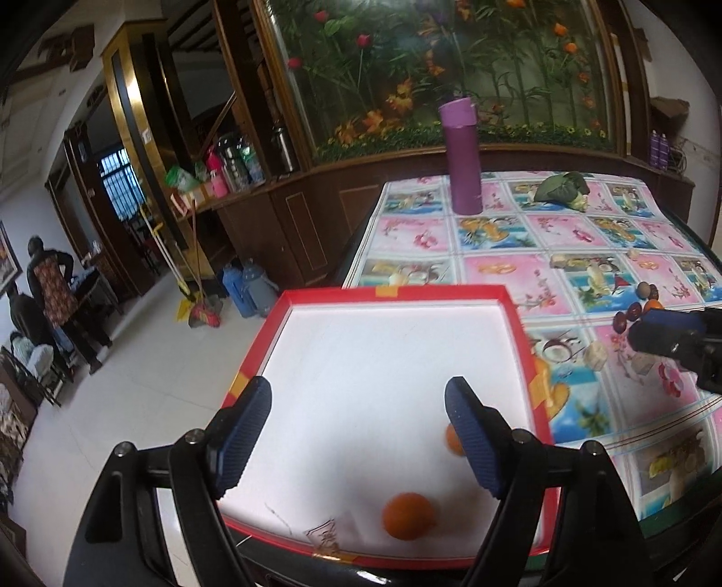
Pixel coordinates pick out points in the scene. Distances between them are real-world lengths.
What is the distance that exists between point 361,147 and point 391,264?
1.165m

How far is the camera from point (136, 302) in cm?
268.5

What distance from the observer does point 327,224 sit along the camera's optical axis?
158.0 centimetres

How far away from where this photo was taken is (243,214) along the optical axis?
4.798ft

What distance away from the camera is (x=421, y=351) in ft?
0.860

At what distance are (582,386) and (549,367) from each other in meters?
0.041

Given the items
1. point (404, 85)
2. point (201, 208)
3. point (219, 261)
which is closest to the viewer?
point (404, 85)

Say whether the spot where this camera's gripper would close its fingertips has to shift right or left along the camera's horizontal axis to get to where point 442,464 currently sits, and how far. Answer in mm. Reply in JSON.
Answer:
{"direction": "right", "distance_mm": 62}

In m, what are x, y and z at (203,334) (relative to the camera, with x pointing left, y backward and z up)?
(1.107, -1.758, -0.207)

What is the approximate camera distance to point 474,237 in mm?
419

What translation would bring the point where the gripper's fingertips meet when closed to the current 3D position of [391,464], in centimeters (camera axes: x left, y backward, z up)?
(-2.5, -5.2, -8.3)

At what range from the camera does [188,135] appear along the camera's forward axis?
151.9cm

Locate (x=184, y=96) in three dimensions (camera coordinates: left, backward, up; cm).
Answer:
(140.3, -142.1, 168.1)

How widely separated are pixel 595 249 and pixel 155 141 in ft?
7.438

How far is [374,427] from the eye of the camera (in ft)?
0.689

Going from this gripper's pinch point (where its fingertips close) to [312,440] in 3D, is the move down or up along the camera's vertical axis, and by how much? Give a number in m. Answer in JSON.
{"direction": "down", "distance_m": 0.077}

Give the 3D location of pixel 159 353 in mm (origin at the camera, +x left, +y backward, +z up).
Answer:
(1533, -1728, -367)

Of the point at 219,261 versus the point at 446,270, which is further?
the point at 219,261

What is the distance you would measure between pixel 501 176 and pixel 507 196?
0.080 m

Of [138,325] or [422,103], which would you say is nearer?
[422,103]

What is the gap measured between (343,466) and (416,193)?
59.6cm

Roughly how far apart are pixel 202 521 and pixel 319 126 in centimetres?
161.7

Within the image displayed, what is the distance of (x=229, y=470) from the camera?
6.6 centimetres

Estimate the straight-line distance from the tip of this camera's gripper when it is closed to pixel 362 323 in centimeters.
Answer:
17.8

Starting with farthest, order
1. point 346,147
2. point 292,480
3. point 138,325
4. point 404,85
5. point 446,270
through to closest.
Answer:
point 138,325
point 346,147
point 404,85
point 446,270
point 292,480

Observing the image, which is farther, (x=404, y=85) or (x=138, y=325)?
(x=138, y=325)

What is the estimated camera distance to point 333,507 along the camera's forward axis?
0.532 ft
